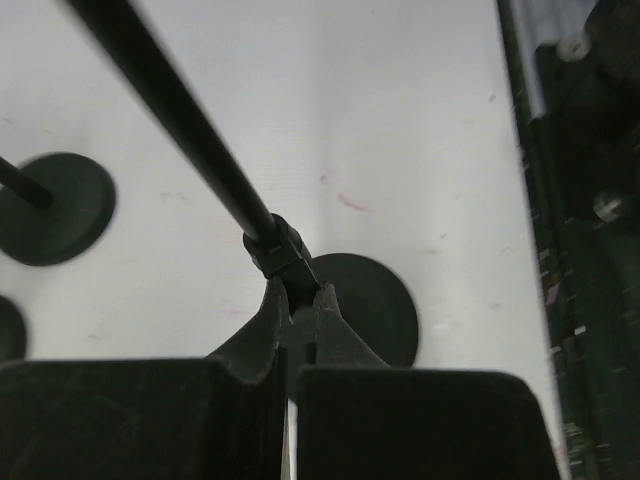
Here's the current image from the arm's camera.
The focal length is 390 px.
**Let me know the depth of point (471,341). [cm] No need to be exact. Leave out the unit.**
30

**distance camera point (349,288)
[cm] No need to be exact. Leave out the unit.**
31

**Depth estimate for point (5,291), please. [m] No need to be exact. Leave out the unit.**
0.33

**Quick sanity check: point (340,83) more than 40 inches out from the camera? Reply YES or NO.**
NO

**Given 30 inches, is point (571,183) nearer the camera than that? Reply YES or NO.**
YES

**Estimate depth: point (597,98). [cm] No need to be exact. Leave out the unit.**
32

